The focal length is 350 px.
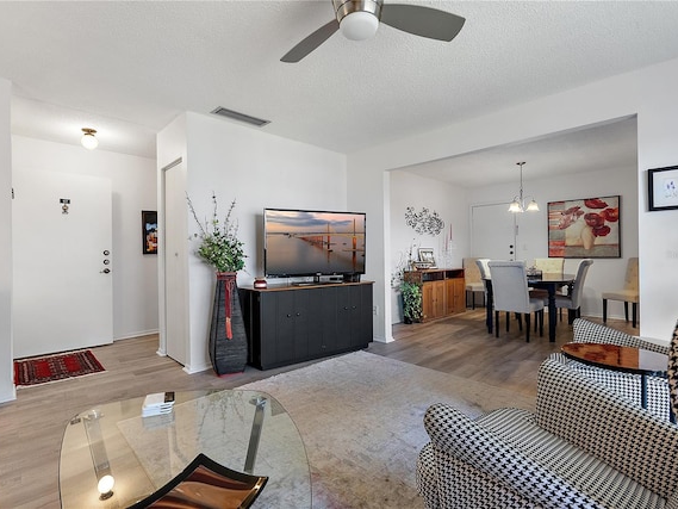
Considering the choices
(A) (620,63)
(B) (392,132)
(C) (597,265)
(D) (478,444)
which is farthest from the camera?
(C) (597,265)

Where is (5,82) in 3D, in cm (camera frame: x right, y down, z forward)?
(-259, -133, 261)

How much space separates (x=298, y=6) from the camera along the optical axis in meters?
1.91

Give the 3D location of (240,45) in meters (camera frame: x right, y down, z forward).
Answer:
(-0.65, -1.36, 2.25)

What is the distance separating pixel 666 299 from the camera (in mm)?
2533

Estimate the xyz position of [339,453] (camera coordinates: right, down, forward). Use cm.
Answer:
(0, 109, 191)

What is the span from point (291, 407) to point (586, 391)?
1.83m

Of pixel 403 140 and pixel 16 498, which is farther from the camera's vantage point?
pixel 403 140

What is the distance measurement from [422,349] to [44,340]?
14.1 ft

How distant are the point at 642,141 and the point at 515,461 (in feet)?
9.40

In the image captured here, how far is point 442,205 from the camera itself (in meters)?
6.95

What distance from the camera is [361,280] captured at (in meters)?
4.60

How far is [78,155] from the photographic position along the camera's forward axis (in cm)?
428

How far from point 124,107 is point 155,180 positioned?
6.15 ft

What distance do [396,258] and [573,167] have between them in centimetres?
322

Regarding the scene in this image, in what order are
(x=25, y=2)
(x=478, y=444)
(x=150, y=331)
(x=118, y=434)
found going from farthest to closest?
(x=150, y=331), (x=25, y=2), (x=118, y=434), (x=478, y=444)

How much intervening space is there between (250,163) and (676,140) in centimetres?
356

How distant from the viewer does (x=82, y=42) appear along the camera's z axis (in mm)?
2145

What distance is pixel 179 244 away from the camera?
11.6 feet

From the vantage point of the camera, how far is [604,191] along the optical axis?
5972 mm

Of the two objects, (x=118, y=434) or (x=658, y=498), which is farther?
(x=118, y=434)

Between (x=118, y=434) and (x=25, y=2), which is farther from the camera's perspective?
(x=25, y=2)

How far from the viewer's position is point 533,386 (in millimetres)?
2917
